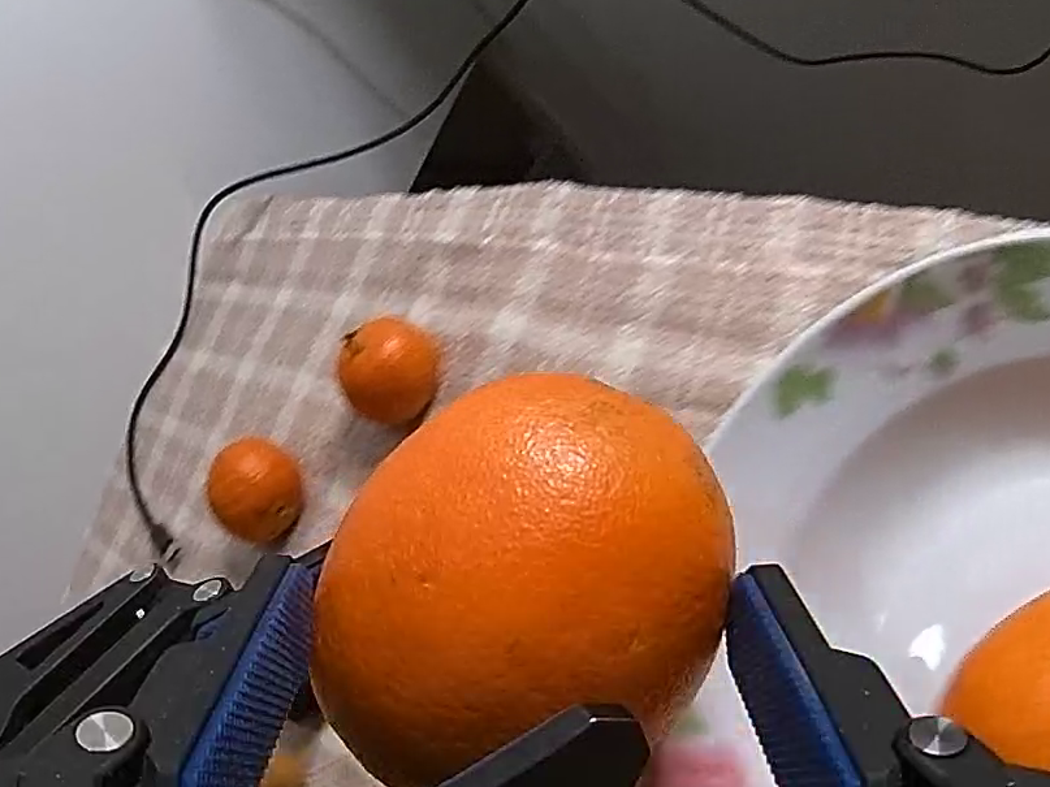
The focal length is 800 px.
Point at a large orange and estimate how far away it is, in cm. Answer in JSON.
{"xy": [539, 556], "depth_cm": 10.5}
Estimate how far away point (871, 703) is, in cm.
8.0
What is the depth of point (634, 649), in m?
0.105
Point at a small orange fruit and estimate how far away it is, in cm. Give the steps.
Pixel: (387, 362)
Edges: (375, 420), (401, 318)
Size in the image = √((401 − 375)² + (420 − 318)²) = 105 px
True size ≈ 3.7 cm
Distance = focal length × true size / size in the image = 800 × 3.7 / 105 = 28.2 cm
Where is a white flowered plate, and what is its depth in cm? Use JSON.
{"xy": [1023, 414], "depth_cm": 15.5}
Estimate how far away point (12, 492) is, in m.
0.388
